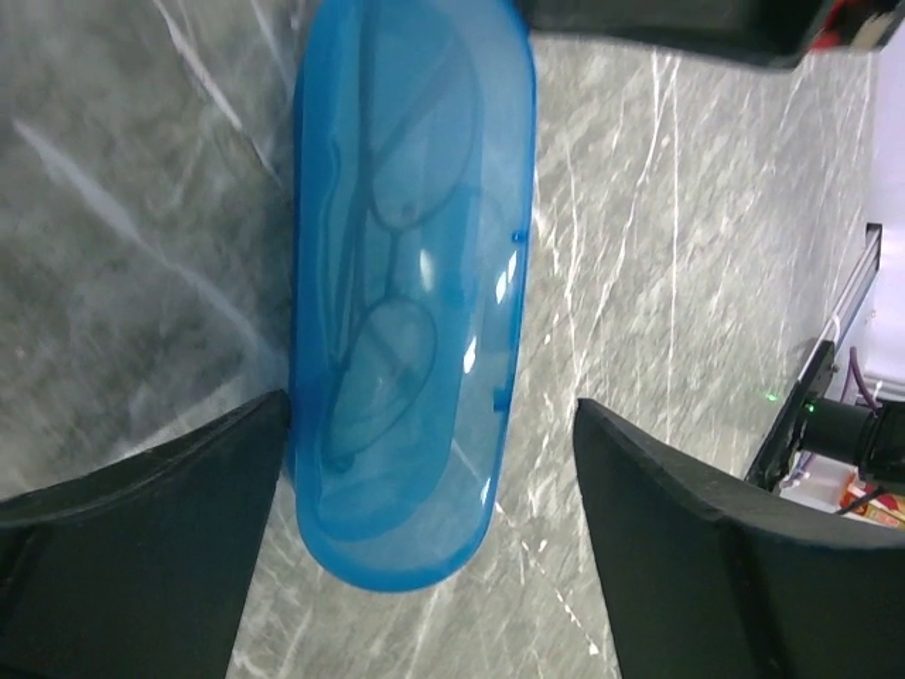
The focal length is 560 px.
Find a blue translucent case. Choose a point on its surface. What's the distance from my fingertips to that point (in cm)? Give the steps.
Where the fingertips would meet: at (428, 409), depth ≈ 14.9 cm
Blue translucent case: at (416, 91), depth ≈ 13.7 cm
Ahead = object depth - fingertip depth = 13.7 - 14.9 = -1.2 cm
Right of the fingertips ≈ -0.3 cm
Down from the fingertips ≈ -8.0 cm
Total distance = √(ahead² + right² + down²) = √((-1.2)² + (-0.3)² + (-8.0)²) = 8.1 cm
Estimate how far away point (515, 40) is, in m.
0.15
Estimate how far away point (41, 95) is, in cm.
11.8
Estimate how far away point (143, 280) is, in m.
0.14
